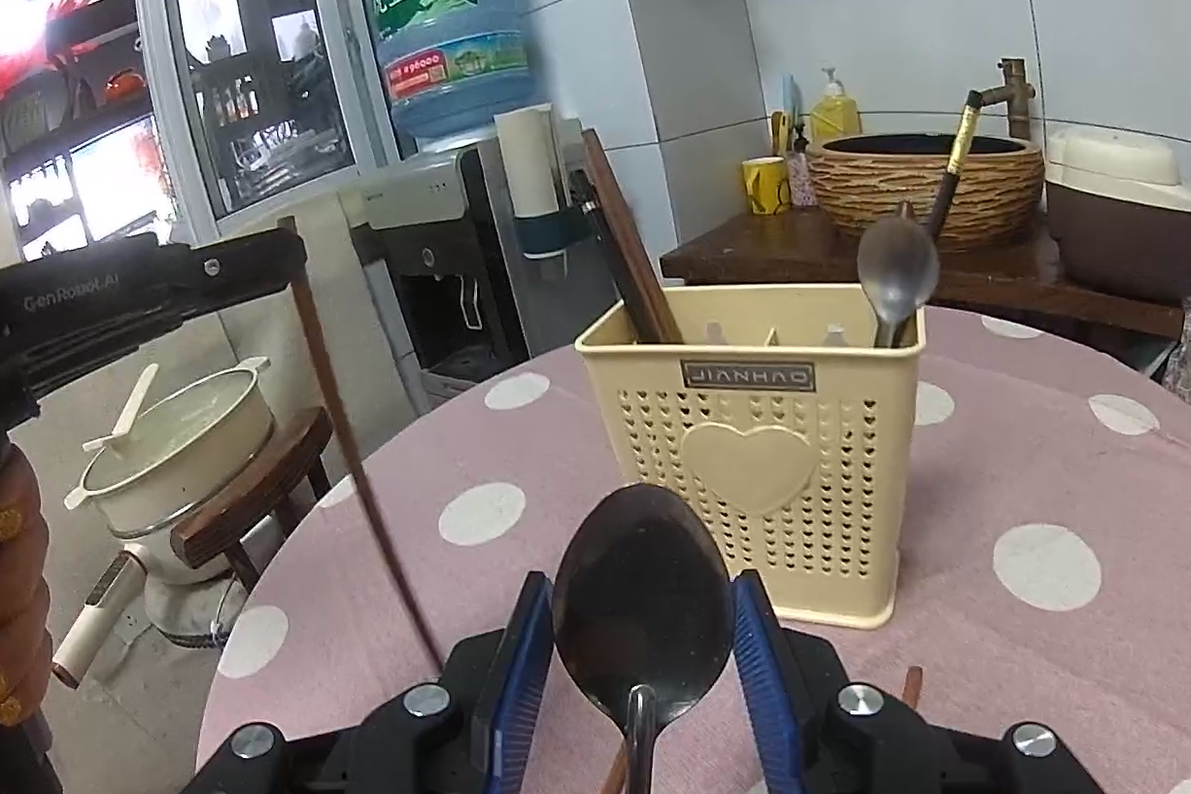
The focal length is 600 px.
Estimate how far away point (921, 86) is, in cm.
92.1
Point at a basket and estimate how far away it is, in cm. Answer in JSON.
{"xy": [776, 428], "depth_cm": 23.4}
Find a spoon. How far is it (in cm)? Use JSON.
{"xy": [900, 261], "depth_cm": 21.6}
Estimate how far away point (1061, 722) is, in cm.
19.9
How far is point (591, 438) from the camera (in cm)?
49.6
